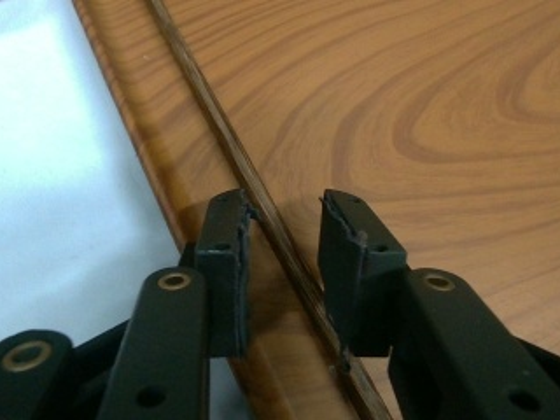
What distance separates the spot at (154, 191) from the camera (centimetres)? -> 10.4 centimetres from the camera.
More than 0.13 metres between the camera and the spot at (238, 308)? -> no
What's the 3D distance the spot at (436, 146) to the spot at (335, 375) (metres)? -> Somewhere around 0.081 metres.
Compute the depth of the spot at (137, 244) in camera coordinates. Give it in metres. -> Approximately 0.108 metres.
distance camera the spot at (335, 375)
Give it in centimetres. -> Approximately 10.2 centimetres.
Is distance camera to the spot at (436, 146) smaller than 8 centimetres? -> no
